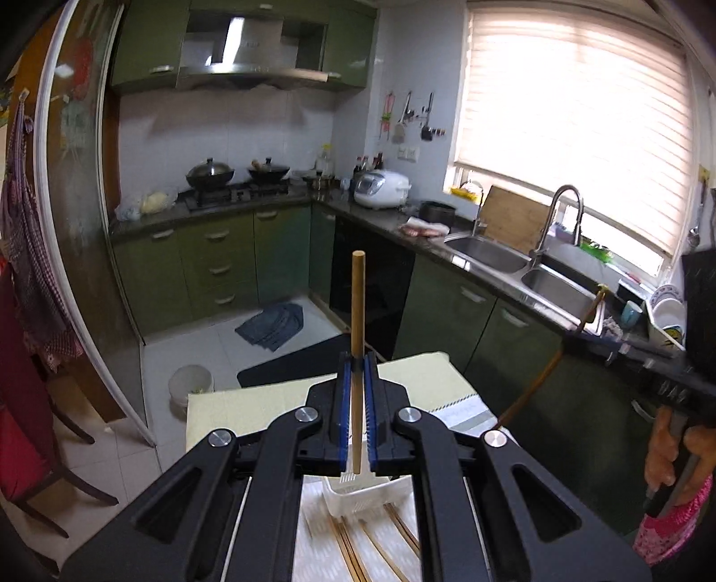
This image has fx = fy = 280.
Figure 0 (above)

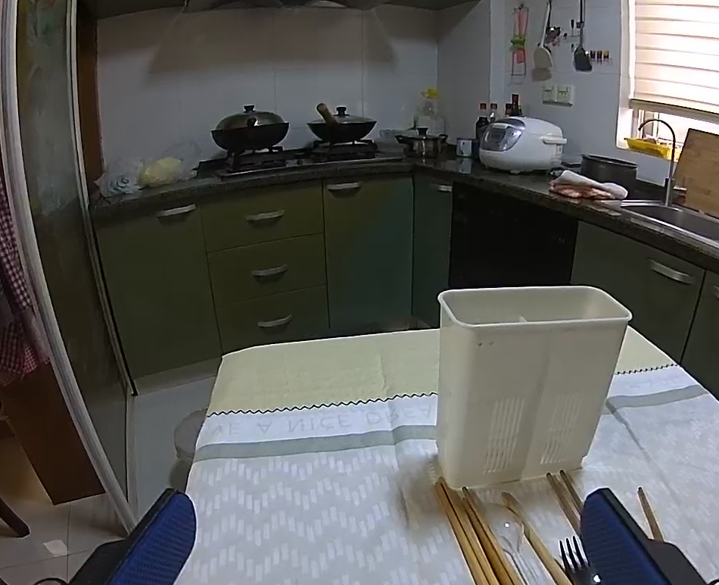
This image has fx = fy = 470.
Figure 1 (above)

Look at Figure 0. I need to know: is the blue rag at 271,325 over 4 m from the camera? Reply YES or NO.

NO.

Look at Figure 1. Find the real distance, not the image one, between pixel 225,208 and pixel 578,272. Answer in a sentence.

A string stretched from pixel 225,208 to pixel 578,272 would measure 1.21 m.

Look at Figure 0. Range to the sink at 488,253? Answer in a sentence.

The range from the camera to the sink at 488,253 is 1.16 m.

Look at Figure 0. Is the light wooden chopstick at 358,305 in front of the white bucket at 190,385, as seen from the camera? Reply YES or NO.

YES.

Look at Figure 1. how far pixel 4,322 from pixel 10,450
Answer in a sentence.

Taking depth into account, pixel 4,322 and pixel 10,450 are 0.93 m apart.

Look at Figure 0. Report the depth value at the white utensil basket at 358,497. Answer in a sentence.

The range from the camera to the white utensil basket at 358,497 is 0.25 m.

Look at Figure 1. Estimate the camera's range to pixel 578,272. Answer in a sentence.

From the look of it, pixel 578,272 is 1.17 m from the camera.

